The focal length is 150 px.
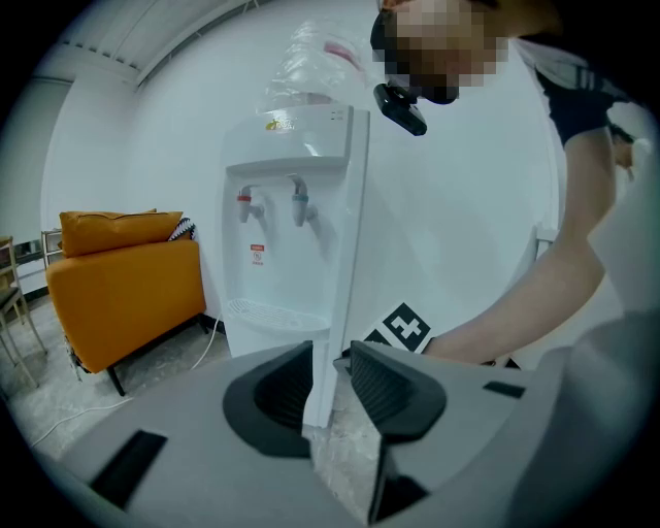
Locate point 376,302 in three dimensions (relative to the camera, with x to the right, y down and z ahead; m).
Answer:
(0.169, 0.144, 0.557)

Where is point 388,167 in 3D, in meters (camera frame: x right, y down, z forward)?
(0.189, -0.322, 0.452)

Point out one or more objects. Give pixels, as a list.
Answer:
- orange sofa [124,277]
- water dispenser [293,238]

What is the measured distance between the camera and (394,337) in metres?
0.166

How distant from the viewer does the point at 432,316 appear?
53.5 centimetres

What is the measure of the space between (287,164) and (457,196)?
55.5 cm

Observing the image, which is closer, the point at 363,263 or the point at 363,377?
the point at 363,377

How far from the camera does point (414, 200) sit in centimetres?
46.3

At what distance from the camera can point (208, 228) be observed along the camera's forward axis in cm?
61.2

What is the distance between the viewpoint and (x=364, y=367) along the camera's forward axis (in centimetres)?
8.5

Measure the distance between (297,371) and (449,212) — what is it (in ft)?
2.014

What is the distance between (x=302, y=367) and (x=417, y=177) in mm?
589

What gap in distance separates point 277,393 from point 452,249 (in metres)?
0.626

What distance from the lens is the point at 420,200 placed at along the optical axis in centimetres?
45.9

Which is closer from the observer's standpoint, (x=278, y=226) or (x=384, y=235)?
(x=278, y=226)

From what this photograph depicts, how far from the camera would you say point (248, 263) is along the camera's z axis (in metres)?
0.310

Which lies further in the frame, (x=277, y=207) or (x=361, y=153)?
(x=277, y=207)

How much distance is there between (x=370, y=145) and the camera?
443 mm
